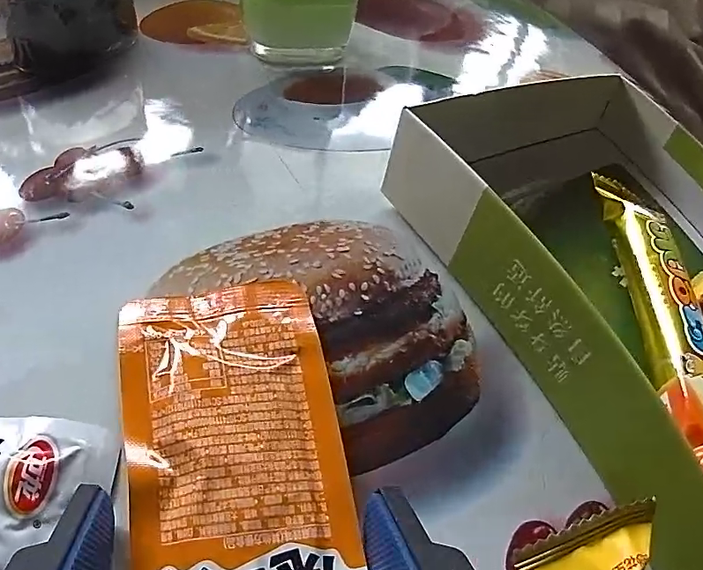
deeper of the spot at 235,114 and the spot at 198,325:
the spot at 235,114
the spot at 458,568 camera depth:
0.085m
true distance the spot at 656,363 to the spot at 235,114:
0.182m
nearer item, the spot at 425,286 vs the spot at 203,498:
the spot at 203,498
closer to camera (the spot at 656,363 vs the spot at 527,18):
the spot at 656,363
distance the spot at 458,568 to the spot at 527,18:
0.380m
